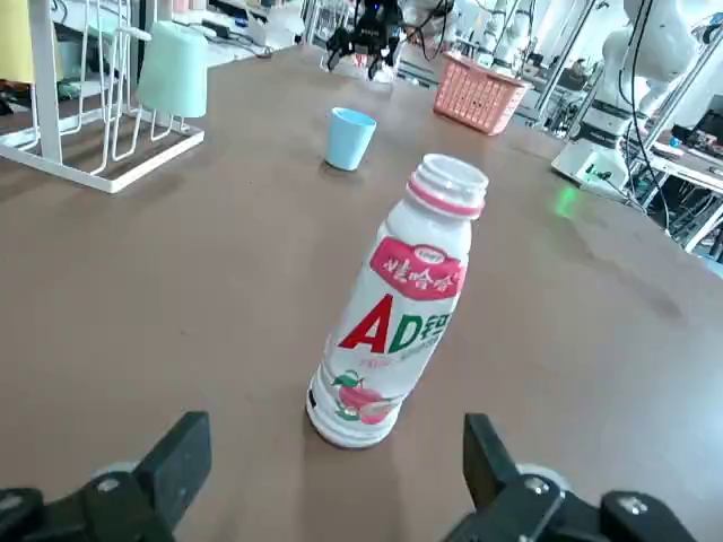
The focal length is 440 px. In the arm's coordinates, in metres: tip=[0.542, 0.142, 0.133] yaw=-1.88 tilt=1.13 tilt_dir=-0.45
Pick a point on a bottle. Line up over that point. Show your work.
Bottle: at (382, 343)
Going straight down, the gripper lands: below the picture
Error right in the picture ≈ 0.029 m
Error up in the picture ≈ 0.088 m
Picture right, in the arm's axes = (cos(yaw), sin(yaw)) = (cos(-1.88), sin(-1.88)) = (-0.304, -0.953)
Picture up, in the arm's axes = (-sin(yaw), cos(yaw)) = (0.953, -0.304)
Move = error right × picture right + error up × picture up = 0.029 × (-0.304, -0.953) + 0.088 × (0.953, -0.304) = (0.075, -0.054) m
Target = tip + move = (0.542, 0.142) + (0.075, -0.054) = (0.617, 0.088) m
Length of the move = √(0.075² + (-0.054)²) = 0.092 m
Lined up to begin with (within 0.02 m)? 0.092 ≥ 0.02, so no
